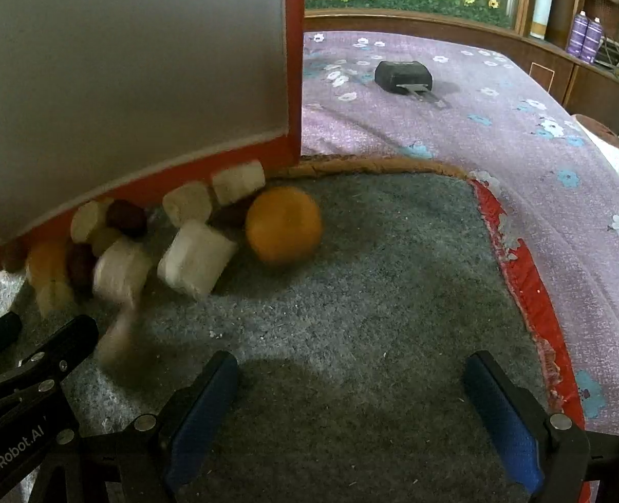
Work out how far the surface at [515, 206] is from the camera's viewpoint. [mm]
around 155 mm
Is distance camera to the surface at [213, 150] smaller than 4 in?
no
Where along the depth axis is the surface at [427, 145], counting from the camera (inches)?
around 8.2 in
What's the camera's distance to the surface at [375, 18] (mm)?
around 922 mm
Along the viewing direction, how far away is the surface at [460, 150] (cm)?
around 20.5 cm
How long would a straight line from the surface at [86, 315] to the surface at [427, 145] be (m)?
around 0.238 m
